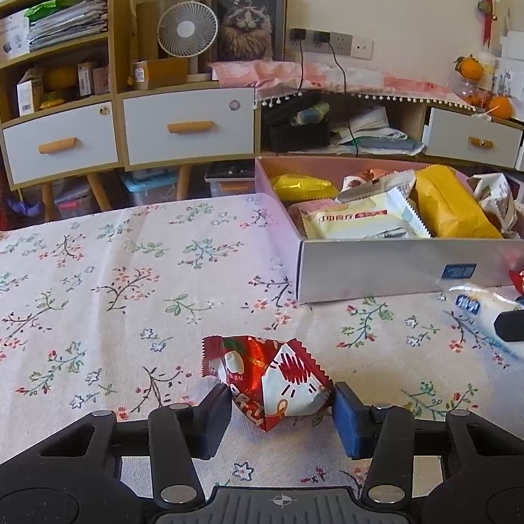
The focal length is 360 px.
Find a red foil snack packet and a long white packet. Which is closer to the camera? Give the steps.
Red foil snack packet: pixel (273, 379), depth ~ 13.4 cm
Long white packet: pixel (481, 306), depth ~ 20.3 cm
Depths: 13.4 < 20.3
Closer to the camera: red foil snack packet
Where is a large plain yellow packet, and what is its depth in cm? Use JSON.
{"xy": [450, 212], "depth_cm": 25.5}
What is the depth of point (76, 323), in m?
0.217
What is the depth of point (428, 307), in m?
0.238
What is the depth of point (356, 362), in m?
0.201
